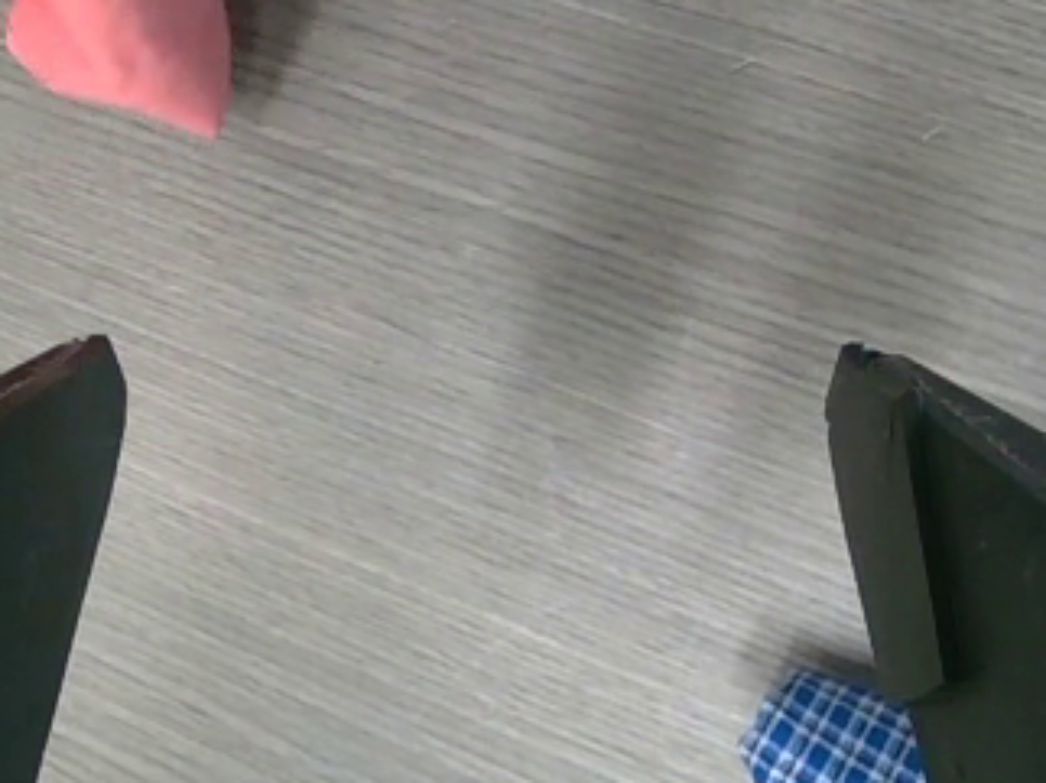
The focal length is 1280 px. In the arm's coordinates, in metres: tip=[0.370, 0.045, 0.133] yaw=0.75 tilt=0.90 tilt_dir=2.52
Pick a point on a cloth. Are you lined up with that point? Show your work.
Cloth: at (829, 752)
Spot straight below the gripper: (624, 322)
Error right in the image ≈ 0.042 m
Error up in the image ≈ -0.076 m
Image right, in the arm's axes = (cos(yaw), sin(yaw)) = (cos(0.75), sin(0.75)) = (0.732, 0.682)
Image up, in the arm's axes = (-sin(yaw), cos(yaw)) = (-0.682, 0.732)
Move = error right × image right + error up × image up = 0.042 × (0.732, 0.682) + (-0.076) × (-0.682, 0.732) = (0.083, -0.027) m
Target = tip + move = (0.370, 0.045) + (0.083, -0.027) = (0.453, 0.018) m
Distance to move = √(0.083² + (-0.027)²) = 0.087 m
Lined up (within 0.02 m)? 0.087 ≥ 0.02, so no
